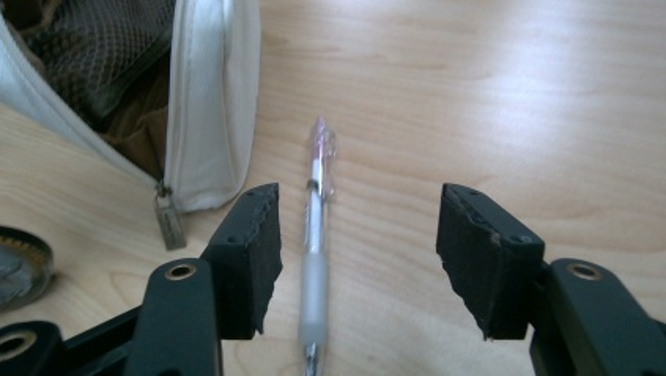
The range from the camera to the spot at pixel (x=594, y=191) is 17 cm.
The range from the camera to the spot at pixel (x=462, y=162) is 19 cm.
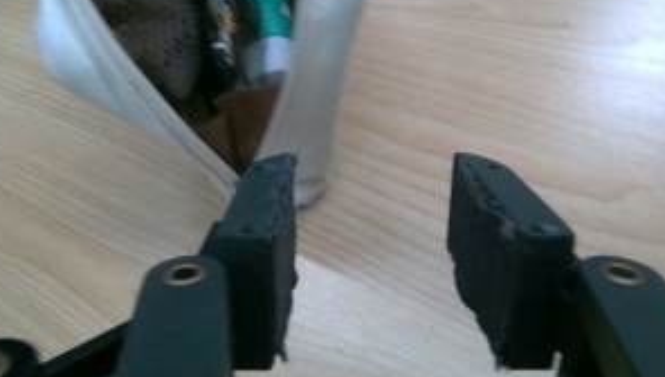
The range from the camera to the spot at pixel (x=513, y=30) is 26 cm.
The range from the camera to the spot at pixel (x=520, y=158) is 21 cm.
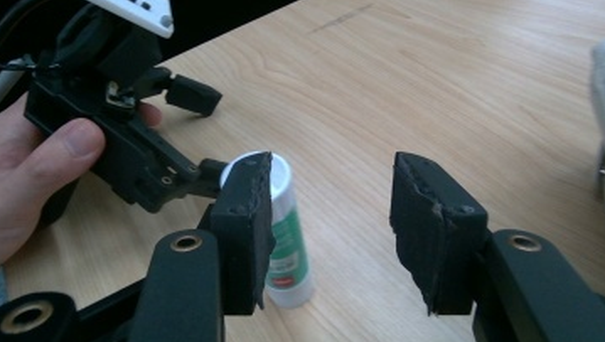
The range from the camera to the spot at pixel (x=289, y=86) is 32 cm.
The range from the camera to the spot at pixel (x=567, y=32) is 33 cm.
